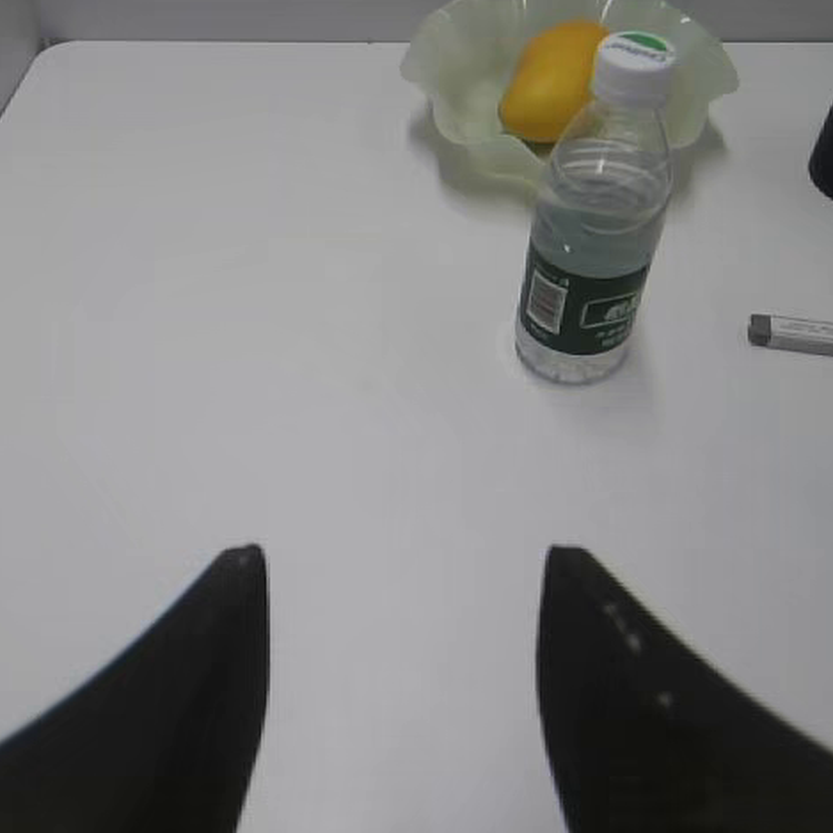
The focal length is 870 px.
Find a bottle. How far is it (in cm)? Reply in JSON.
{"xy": [604, 192], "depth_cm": 37.1}
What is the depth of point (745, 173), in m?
0.570
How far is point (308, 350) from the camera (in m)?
0.472
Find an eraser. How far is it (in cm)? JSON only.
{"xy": [769, 331], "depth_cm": 46.2}
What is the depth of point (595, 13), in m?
0.621
